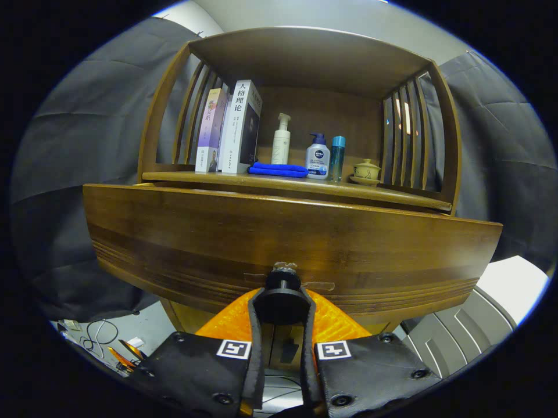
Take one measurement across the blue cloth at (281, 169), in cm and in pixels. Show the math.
Actual size ≈ 14.5 cm
Edge pixels: (249, 167), (307, 172)
Size in the image = √((307 − 249)² + (172 − 167)²) = 58 px
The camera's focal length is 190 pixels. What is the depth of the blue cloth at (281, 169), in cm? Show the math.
Distance from the camera = focal length × actual size / size in the image = 190 × 14.5 / 58 = 47.5 cm
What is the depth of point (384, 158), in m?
0.523
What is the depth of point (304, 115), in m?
0.562
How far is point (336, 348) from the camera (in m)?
0.060
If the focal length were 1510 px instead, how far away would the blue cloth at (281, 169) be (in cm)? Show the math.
Distance from the camera = focal length × actual size / size in the image = 1510 × 14.5 / 58 = 377.5 cm
